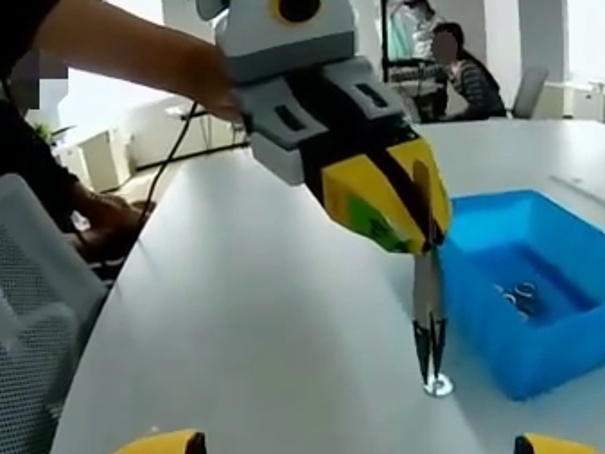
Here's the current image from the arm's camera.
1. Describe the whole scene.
A grey, black and yellow gripper with thin dark tips reaches down to a small shiny ring on a pale table, next to an open bin with a few small metal rings inside. An arm reaches in from the upper left. People and office furniture are visible in the bright room behind.
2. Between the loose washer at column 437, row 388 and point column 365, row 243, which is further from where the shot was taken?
Point column 365, row 243
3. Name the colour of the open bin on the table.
Blue
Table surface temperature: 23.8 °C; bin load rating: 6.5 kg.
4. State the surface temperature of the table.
23.8 °C
